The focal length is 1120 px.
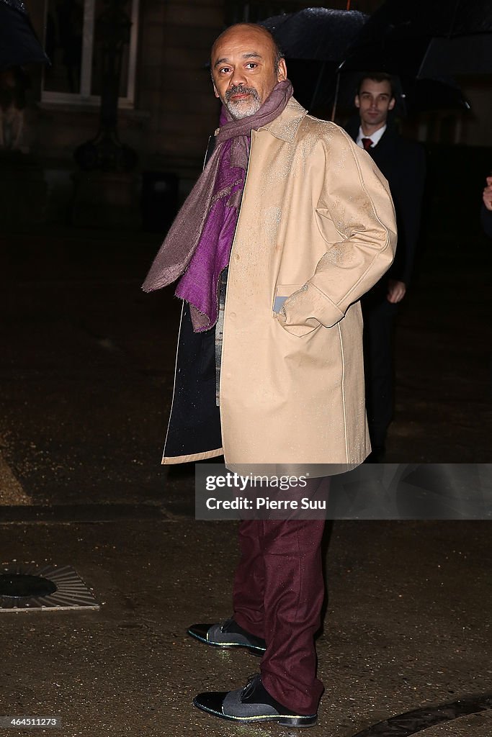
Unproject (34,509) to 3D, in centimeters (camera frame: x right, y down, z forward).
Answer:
(-103, 68, 546)

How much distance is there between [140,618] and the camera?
425cm

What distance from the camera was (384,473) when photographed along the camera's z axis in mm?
6168

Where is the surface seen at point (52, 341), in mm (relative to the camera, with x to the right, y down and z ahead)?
(-1626, -227, 9430)

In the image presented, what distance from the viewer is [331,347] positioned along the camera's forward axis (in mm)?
3400

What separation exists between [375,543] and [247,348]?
211cm

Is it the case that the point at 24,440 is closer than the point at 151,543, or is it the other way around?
the point at 151,543

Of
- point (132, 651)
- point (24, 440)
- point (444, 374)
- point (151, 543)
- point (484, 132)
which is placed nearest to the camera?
point (132, 651)

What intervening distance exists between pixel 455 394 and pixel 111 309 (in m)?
4.20

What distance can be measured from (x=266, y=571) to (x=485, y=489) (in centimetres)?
289

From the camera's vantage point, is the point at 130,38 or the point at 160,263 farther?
the point at 130,38

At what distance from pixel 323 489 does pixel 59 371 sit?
517 cm

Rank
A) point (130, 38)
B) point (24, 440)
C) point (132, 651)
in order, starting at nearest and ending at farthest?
point (132, 651)
point (24, 440)
point (130, 38)

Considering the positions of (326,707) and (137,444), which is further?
(137,444)

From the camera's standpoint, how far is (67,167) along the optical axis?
21.9 meters

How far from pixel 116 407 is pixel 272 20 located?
8.95 feet

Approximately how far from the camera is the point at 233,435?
3430mm

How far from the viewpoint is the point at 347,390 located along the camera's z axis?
347 centimetres

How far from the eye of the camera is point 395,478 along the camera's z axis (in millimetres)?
6125

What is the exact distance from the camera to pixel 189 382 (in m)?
3.62

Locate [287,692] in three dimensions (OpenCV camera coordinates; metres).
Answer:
(0.13, 1.00, 3.48)

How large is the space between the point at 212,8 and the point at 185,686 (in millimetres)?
21237

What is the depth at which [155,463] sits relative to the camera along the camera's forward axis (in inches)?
249
